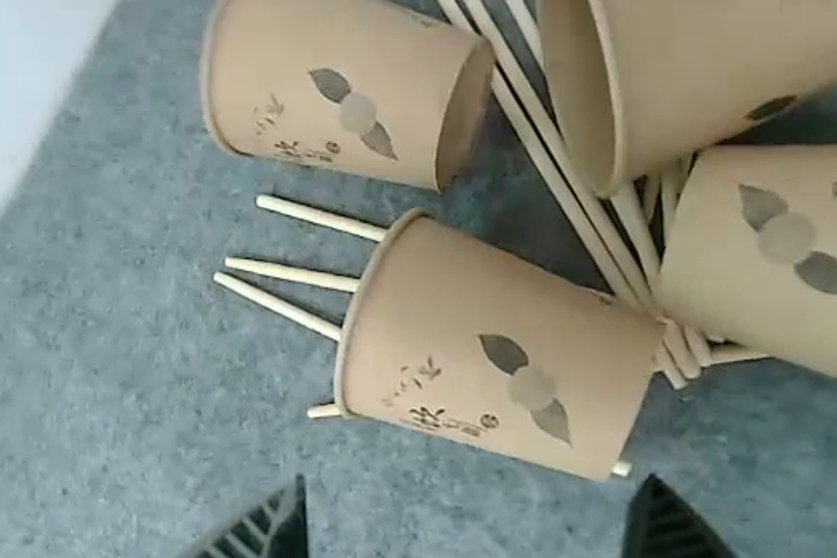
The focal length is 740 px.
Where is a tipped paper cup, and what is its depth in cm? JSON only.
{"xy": [507, 368], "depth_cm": 21.4}
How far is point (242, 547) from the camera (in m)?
0.107
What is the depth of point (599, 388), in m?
0.211
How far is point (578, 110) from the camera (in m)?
0.244
